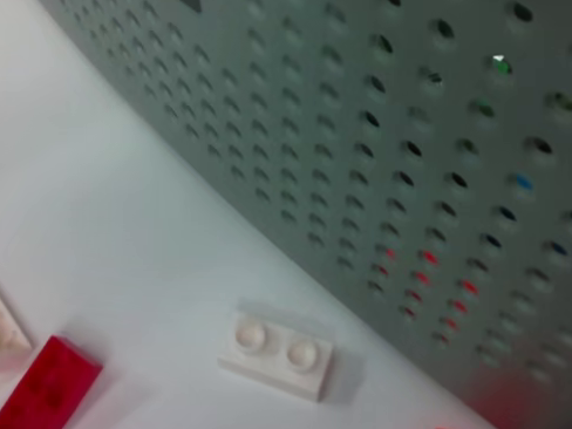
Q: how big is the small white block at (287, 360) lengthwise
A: 3.0 centimeters
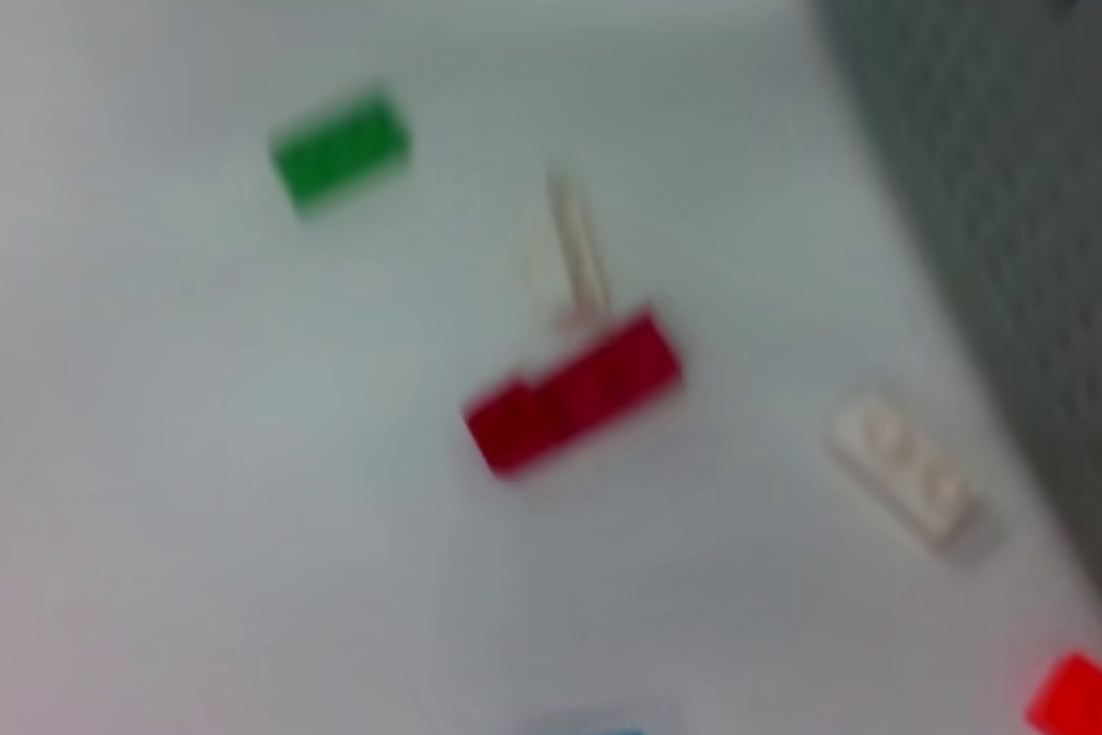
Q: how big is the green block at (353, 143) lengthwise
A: 3.2 centimeters
